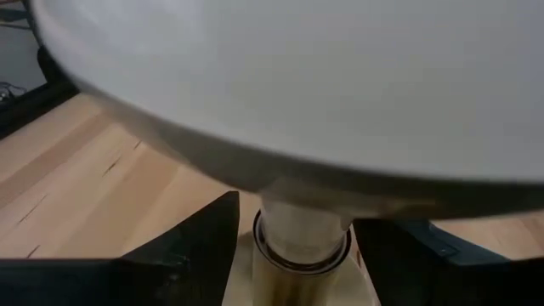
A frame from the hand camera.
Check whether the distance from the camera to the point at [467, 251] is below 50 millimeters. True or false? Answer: false
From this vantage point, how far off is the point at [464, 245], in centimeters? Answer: Maybe 6.4 centimeters.
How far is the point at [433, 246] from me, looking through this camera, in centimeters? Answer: Roughly 6.3 centimeters.
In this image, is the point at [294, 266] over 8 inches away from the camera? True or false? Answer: false
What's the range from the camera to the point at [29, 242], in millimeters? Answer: Estimated at 191 millimeters.
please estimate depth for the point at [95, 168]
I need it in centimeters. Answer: Depth: 25.1 centimeters.
